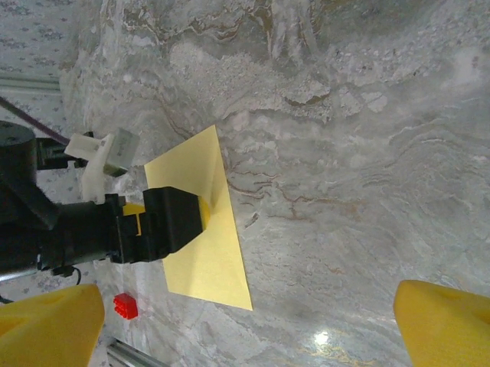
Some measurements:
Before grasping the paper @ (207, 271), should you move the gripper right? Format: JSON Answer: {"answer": false}
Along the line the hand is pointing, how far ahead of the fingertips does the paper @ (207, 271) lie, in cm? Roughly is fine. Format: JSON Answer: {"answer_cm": 20}
